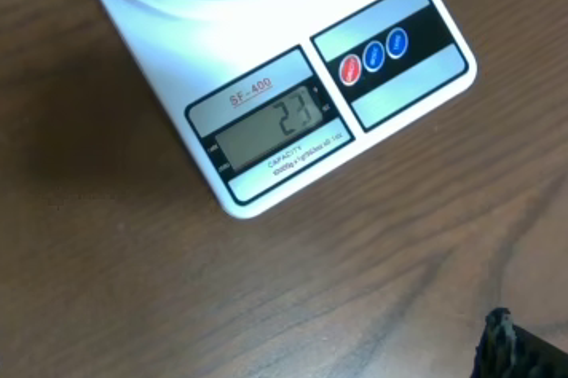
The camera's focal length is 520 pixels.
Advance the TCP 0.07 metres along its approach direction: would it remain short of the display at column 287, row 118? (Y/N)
Y.
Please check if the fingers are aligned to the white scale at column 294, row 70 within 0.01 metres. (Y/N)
N.
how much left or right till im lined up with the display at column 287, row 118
Right: 2.5 centimetres.
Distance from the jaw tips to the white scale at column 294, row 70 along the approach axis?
18.1 centimetres.
